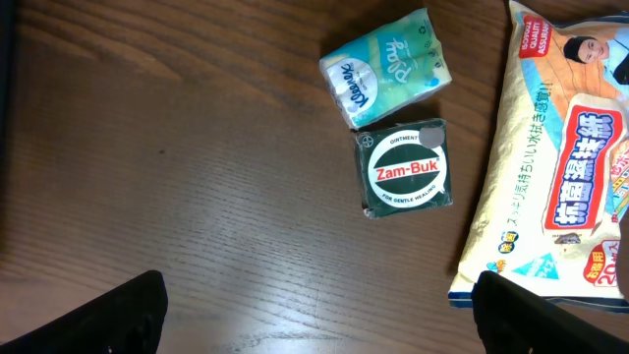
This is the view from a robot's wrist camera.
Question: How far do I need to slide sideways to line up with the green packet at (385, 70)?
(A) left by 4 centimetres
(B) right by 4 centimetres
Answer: B

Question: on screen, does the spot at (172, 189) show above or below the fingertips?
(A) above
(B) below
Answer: A

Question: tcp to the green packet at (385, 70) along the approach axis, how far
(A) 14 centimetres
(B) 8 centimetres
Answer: A

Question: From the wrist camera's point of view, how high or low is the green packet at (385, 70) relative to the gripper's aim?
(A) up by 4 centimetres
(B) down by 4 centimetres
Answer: A

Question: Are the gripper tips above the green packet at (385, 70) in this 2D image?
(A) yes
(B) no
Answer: B

